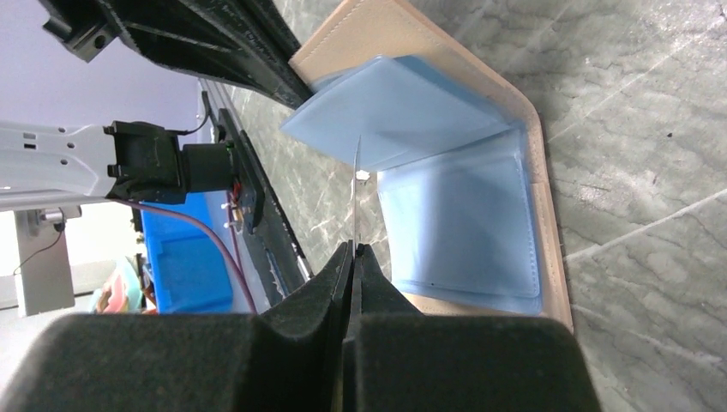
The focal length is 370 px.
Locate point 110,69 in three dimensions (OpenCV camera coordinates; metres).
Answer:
(-0.430, -0.223, 0.609)

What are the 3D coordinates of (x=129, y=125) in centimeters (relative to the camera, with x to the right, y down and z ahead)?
(-26.4, -8.6, 40.5)

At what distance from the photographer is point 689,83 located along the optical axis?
9.9cm

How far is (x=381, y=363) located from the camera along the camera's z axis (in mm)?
30

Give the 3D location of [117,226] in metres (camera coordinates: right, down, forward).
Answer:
(-1.720, 0.149, 2.513)

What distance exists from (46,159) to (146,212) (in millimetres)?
344

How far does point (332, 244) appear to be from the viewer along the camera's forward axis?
295 millimetres

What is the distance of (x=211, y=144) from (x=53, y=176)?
166 millimetres

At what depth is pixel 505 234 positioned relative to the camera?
14.9 centimetres

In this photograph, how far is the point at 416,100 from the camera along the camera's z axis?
0.443ft

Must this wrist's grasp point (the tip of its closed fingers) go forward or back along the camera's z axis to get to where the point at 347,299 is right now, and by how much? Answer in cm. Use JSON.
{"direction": "back", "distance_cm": 5.8}

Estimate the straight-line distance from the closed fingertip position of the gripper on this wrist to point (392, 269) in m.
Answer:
0.072

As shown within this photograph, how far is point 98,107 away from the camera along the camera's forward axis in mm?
637

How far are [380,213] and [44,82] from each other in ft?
2.136

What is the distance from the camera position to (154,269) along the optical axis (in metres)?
0.603

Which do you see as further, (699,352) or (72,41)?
(72,41)

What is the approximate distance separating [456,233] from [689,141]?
9.1 cm

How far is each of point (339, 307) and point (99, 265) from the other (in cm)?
321.2

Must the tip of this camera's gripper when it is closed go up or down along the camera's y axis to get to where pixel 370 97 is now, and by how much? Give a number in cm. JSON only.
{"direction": "up", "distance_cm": 5.9}

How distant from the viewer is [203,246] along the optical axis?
669 mm

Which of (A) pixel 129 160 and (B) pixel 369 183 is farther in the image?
(A) pixel 129 160

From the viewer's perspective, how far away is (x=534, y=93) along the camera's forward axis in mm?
138

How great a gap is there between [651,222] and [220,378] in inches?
4.95

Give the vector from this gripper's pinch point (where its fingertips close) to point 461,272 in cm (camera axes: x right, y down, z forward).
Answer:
(4.7, 1.2, 2.1)

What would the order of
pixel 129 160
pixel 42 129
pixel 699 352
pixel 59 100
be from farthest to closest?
1. pixel 59 100
2. pixel 129 160
3. pixel 42 129
4. pixel 699 352

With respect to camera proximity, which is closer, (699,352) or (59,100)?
(699,352)

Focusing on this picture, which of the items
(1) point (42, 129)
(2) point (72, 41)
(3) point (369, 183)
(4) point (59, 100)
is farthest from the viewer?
(4) point (59, 100)
